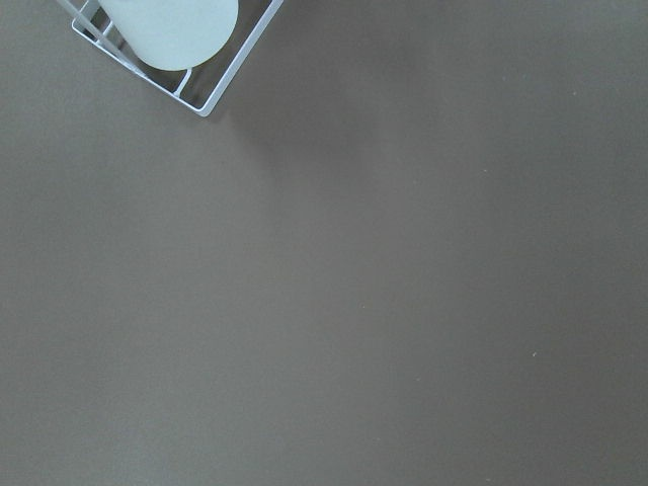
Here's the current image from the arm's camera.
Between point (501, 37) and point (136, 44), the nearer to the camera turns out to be point (136, 44).
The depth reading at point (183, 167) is 0.384 meters.
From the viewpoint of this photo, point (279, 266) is 0.376 meters away.
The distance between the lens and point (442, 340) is 0.366 meters.
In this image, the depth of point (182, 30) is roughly 0.269 meters.
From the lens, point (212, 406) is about 0.374 meters away.
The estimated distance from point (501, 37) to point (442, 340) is 0.244 meters.
